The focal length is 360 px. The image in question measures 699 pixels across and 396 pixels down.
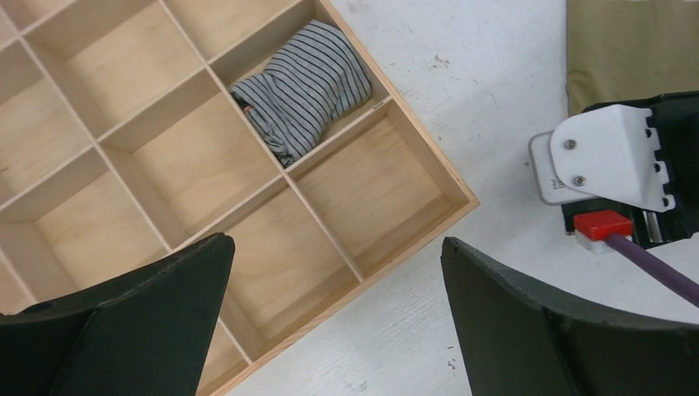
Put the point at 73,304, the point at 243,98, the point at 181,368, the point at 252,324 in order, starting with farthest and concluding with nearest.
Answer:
the point at 252,324
the point at 243,98
the point at 181,368
the point at 73,304

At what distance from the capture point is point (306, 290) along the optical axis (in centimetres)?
32.5

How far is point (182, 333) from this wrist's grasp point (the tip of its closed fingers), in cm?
6.6

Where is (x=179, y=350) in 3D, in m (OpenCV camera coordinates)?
(-0.050, 0.043, 0.104)

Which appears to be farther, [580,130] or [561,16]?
[561,16]

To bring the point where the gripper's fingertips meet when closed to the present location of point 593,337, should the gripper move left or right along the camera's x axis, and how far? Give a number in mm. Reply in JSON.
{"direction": "right", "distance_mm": 44}

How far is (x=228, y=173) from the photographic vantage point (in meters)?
0.33

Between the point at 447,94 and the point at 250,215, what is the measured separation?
218mm

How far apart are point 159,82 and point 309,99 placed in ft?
0.52

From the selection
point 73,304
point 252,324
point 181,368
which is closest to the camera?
point 73,304

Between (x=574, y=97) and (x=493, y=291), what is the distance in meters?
0.32

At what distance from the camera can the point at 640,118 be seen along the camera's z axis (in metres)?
0.19

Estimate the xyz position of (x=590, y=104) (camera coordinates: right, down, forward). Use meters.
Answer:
(0.230, -0.093, 0.334)

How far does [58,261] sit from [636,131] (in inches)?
17.65

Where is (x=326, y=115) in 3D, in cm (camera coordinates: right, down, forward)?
(-1.8, -7.3, 30.1)

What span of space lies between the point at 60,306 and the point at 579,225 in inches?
8.11

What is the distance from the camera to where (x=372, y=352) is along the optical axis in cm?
32.8

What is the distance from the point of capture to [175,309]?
10.2 cm

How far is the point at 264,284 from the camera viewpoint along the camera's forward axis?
1.068 feet

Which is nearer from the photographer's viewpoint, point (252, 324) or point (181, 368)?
point (181, 368)

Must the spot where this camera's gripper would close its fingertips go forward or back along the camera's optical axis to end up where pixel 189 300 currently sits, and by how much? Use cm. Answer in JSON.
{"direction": "back", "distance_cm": 3.9}

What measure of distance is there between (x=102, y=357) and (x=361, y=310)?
27.4 cm

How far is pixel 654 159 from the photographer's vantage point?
19.6 centimetres

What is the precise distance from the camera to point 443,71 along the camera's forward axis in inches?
13.44

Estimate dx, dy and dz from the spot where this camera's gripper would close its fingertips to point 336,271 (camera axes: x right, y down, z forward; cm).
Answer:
(-0.5, 4.5, 17.7)

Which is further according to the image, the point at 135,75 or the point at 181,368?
the point at 135,75

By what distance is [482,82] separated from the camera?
1.119ft
